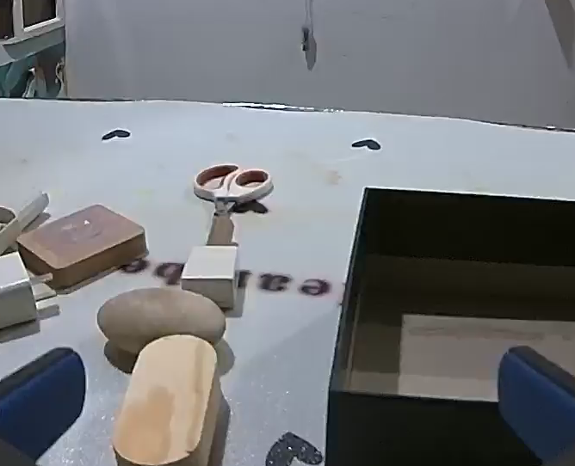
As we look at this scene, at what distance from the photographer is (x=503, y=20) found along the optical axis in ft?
3.717

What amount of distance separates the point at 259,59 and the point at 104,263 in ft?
3.077

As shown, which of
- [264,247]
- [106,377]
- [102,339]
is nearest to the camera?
[106,377]

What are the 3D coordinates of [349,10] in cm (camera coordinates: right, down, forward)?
(12.1, -43.2, 119.0)

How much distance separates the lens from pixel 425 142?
62.2 cm

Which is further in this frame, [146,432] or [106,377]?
[106,377]

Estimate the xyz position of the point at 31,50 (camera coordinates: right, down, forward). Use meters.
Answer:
(-0.524, -0.366, 1.193)

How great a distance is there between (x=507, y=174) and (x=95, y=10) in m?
1.050

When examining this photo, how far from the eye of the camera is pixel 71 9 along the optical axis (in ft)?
4.242

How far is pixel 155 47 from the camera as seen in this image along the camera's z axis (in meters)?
1.302

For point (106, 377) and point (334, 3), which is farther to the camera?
point (334, 3)

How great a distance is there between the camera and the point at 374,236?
1.254ft

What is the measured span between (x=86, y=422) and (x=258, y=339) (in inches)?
4.21

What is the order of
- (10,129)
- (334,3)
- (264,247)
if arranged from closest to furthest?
(264,247), (10,129), (334,3)

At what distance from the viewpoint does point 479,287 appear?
0.379 m

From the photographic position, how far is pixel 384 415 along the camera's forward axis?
0.220m

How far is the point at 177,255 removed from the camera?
1.424 ft

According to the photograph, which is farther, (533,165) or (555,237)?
(533,165)

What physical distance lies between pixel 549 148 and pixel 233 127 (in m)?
0.327

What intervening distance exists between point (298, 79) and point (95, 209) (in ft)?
2.880

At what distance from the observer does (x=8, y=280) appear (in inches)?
13.73

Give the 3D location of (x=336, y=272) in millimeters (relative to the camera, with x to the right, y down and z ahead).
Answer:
(32, 25, 414)

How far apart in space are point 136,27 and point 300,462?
3.925 feet
